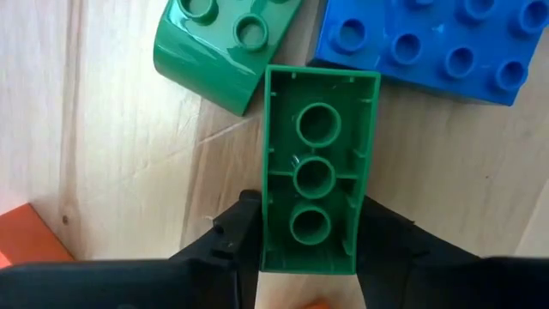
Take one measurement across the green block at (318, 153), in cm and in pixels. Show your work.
Physical size ≈ 6.4 cm
Endpoints: (312, 272), (323, 68)
Size in pixels = √((323 − 312)² + (272 − 68)²) = 204 px
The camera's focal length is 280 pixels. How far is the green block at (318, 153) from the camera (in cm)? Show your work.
Distance = focal length × physical size ÷ size in pixels = 280 × 6.4 ÷ 204 = 8.8 cm
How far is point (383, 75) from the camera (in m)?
0.08
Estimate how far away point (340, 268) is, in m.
0.09
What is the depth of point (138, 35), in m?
0.08
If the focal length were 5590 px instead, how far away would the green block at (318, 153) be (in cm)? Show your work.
Distance = focal length × physical size ÷ size in pixels = 5590 × 6.4 ÷ 204 = 175.4 cm
